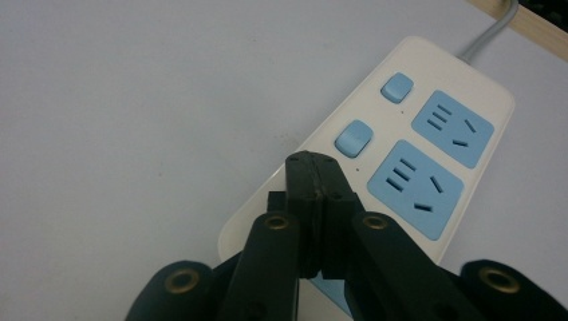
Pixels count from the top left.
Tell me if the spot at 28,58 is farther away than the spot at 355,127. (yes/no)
yes
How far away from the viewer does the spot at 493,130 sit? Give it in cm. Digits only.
14.1
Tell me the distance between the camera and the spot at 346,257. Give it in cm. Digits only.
7.4
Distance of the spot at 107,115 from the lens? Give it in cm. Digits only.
14.6
